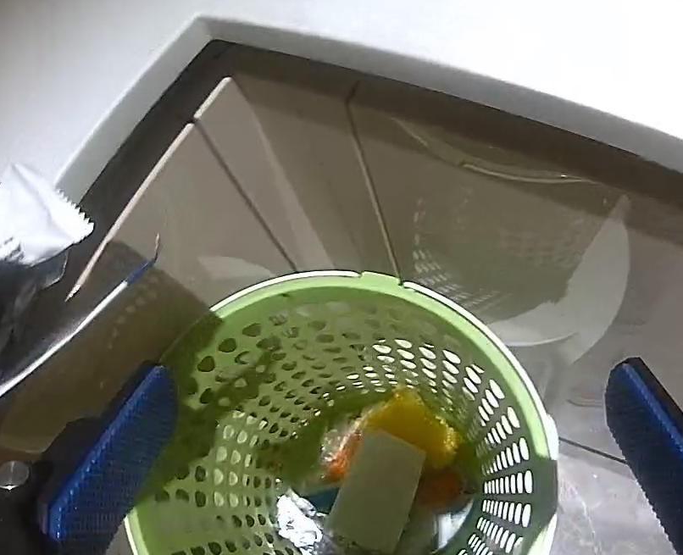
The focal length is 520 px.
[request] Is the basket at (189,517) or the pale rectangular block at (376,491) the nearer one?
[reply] The basket.
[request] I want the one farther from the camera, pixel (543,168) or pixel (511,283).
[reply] Pixel (511,283).
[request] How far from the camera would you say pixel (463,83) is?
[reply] 19.0 centimeters.
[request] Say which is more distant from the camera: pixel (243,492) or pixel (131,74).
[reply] Pixel (243,492).
